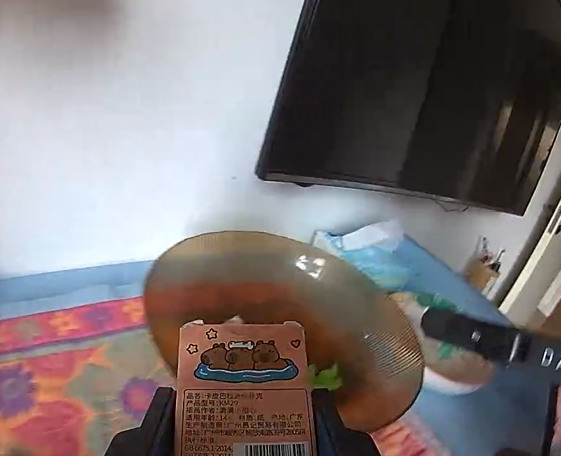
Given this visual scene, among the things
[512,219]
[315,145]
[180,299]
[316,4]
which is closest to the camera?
[316,4]

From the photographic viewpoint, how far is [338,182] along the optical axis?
0.449m

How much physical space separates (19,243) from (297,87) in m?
0.331

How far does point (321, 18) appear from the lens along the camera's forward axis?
1.065ft

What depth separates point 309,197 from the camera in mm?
590

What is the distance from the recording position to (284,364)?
109 millimetres

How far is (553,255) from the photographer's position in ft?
5.104

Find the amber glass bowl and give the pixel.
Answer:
(375,338)

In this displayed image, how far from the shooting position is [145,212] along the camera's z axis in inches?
17.26

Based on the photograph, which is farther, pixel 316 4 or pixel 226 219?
pixel 226 219

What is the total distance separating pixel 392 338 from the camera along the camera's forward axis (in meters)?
0.380

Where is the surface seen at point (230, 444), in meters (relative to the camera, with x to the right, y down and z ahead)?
(-0.012, 0.057, 0.090)

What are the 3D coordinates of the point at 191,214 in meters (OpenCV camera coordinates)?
(-0.112, -0.019, 0.481)

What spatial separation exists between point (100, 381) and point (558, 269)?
217.9 cm

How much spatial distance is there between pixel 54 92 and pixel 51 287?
0.680ft

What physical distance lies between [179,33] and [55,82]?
0.435 feet

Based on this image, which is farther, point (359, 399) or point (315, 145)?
point (315, 145)

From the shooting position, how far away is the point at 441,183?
1.939ft

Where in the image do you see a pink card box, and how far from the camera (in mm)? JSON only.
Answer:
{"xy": [244, 414], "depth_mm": 96}
